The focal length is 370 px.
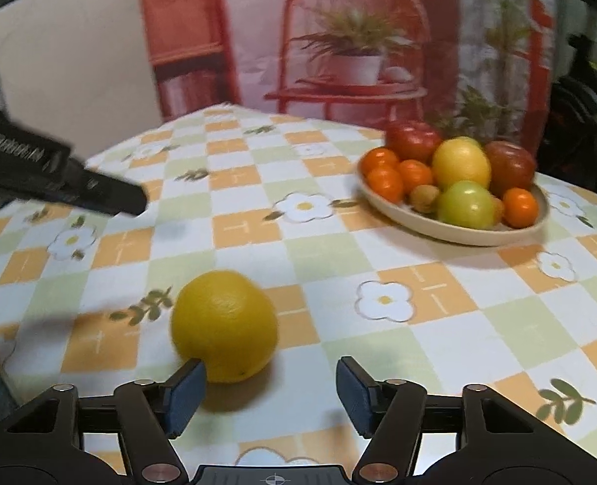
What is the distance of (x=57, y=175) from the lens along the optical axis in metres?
0.127

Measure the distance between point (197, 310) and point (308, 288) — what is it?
116mm

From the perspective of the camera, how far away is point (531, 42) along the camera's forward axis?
888 mm

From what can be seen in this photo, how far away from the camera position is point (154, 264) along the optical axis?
27.8 centimetres

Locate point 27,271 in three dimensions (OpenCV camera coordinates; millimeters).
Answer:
(-251, 22, 276)

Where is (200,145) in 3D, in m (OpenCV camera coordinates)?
(-0.137, -0.141, 0.505)

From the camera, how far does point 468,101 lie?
3.275 feet

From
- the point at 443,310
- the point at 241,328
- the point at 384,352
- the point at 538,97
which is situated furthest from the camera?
the point at 538,97

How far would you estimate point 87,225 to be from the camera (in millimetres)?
338

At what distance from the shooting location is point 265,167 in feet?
1.384

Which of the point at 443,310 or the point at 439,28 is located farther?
the point at 439,28

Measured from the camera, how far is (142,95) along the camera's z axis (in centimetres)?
110.1

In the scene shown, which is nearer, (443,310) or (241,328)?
(241,328)

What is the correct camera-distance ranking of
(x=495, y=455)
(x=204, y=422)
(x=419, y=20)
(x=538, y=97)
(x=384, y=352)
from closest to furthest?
(x=495, y=455), (x=204, y=422), (x=384, y=352), (x=419, y=20), (x=538, y=97)

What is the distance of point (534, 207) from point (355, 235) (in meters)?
0.166

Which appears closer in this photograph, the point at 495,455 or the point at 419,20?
the point at 495,455

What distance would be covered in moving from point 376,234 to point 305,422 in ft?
0.572

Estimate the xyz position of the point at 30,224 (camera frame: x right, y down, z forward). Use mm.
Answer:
(-312, -29, 352)

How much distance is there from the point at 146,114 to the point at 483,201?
3.842 ft

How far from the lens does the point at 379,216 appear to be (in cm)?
32.5

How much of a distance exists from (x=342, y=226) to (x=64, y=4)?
1.258 m

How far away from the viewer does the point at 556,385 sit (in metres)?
0.166

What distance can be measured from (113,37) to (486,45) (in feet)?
3.814
